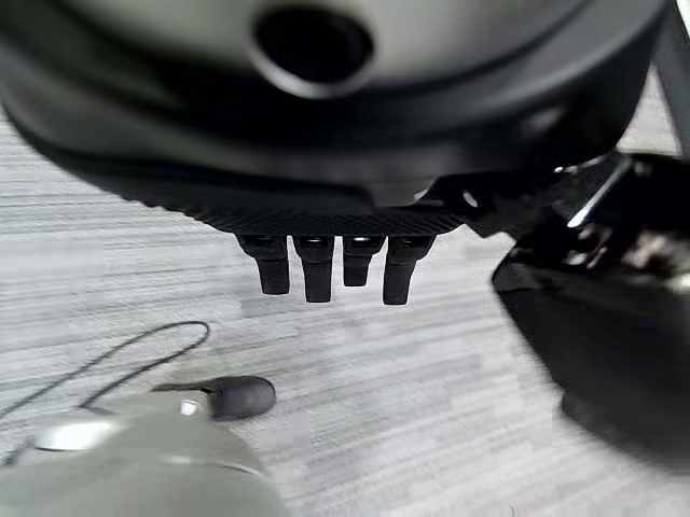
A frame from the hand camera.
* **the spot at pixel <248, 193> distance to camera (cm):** 6.4
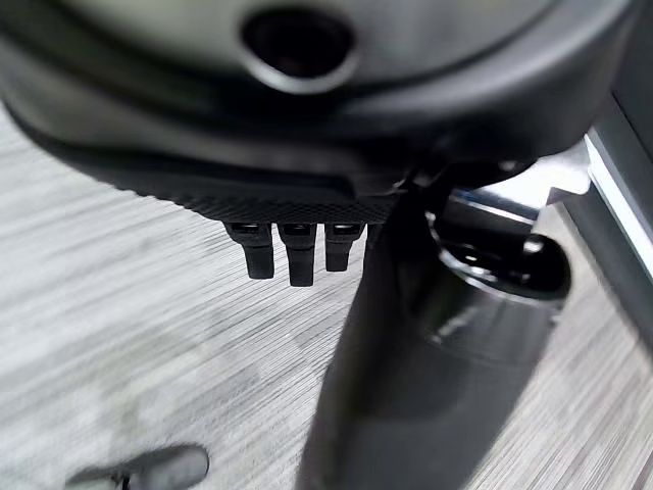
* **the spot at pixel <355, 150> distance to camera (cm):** 5.3
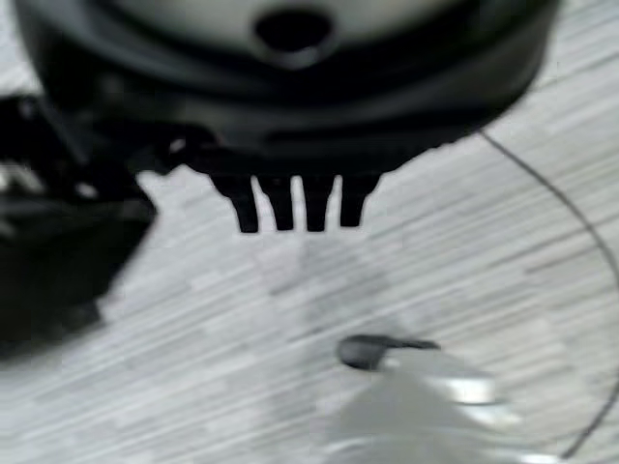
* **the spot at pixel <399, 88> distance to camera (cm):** 5.2
